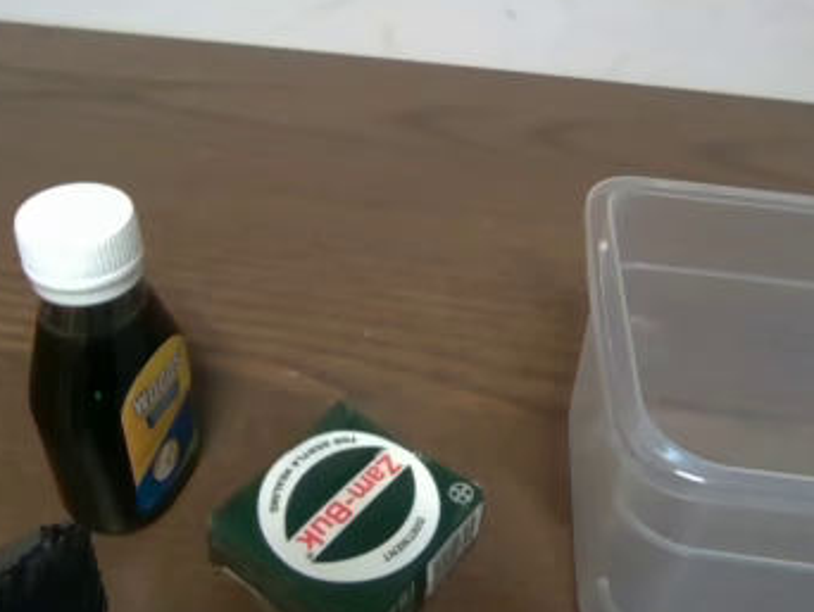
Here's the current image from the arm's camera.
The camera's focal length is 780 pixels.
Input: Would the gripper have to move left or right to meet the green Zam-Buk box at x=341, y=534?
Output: left
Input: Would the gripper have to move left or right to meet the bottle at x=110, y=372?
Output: left
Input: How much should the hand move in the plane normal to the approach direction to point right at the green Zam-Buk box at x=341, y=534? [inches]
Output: 1.2in to the left, 3.8in down
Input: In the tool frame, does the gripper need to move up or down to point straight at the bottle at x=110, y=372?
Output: down
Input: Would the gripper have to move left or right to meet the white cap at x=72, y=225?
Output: left
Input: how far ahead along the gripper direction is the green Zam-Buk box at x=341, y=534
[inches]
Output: 4.1in
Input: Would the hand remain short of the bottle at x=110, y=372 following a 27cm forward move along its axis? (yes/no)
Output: no
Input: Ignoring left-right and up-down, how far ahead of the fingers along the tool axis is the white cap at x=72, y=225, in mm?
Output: 116mm
